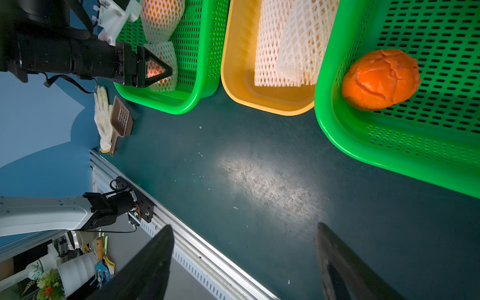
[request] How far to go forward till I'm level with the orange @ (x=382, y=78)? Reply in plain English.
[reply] Only counting the approach direction, the orange @ (x=382, y=78) is forward of the fingertip plane by 12.3 centimeters.
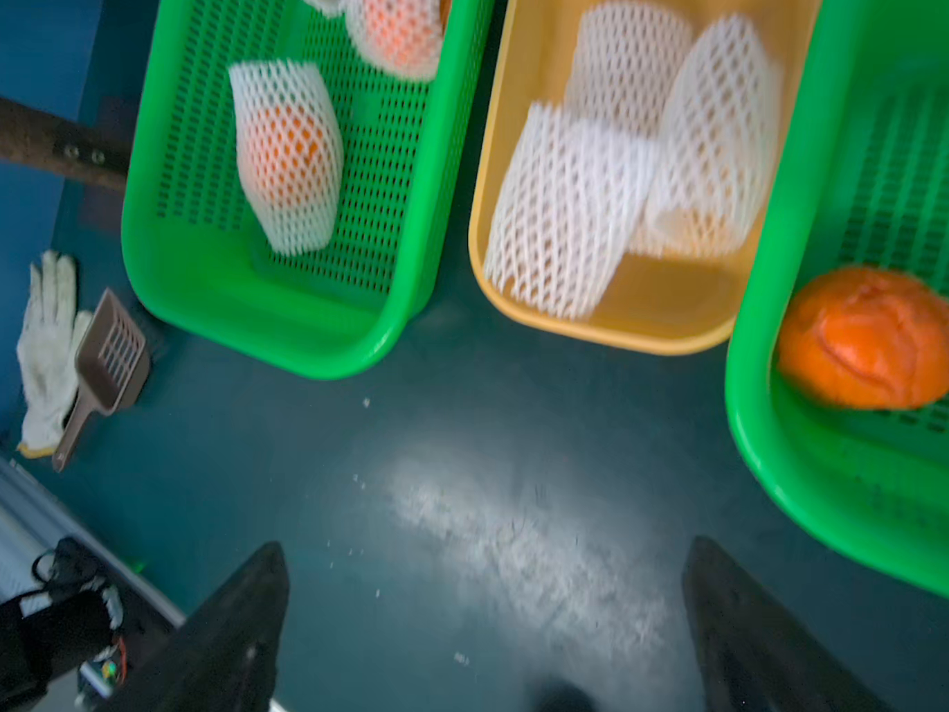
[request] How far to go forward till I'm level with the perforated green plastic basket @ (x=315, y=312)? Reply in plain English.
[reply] Only counting the approach direction, the perforated green plastic basket @ (x=315, y=312) is forward of the fingertip plane by 25.9 centimeters.
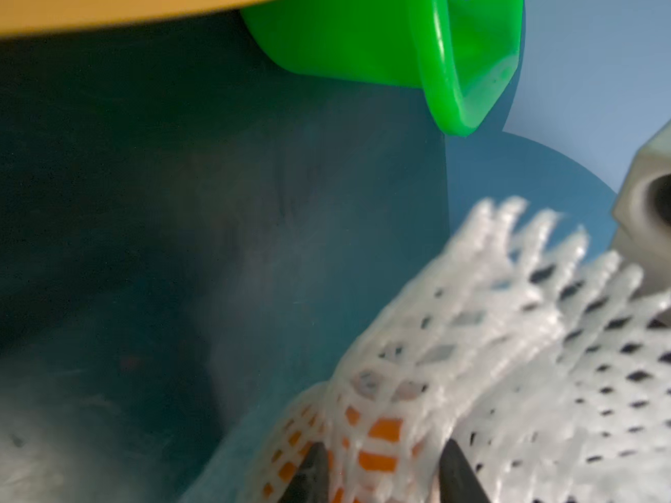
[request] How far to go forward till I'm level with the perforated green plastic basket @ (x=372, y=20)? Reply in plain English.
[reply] Only counting the approach direction, the perforated green plastic basket @ (x=372, y=20) is forward of the fingertip plane by 6.6 centimeters.
